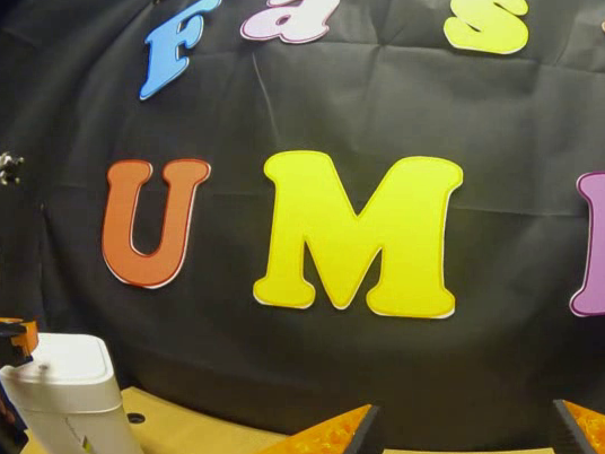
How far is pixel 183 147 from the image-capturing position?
73.5 centimetres

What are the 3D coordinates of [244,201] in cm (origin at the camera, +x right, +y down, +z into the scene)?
(-11.5, -5.4, 69.2)

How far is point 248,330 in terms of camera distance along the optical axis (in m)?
0.674

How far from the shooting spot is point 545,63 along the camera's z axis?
566 mm

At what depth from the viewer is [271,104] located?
0.711 meters

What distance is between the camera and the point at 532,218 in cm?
51.3

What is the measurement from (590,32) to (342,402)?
1103 mm

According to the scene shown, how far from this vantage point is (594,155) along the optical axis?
48.8cm

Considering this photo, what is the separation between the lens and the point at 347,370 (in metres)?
0.613

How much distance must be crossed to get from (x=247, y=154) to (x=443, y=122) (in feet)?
1.243

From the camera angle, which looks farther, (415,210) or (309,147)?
(309,147)

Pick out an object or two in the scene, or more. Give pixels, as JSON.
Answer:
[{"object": "bin", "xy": [73, 422]}]

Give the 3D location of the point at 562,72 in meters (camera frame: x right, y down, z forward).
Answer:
(0.495, -0.392, 0.548)

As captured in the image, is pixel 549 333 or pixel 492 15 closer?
pixel 549 333

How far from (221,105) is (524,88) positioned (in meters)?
0.624

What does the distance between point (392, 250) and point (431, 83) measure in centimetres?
37.8

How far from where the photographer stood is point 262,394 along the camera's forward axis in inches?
26.68
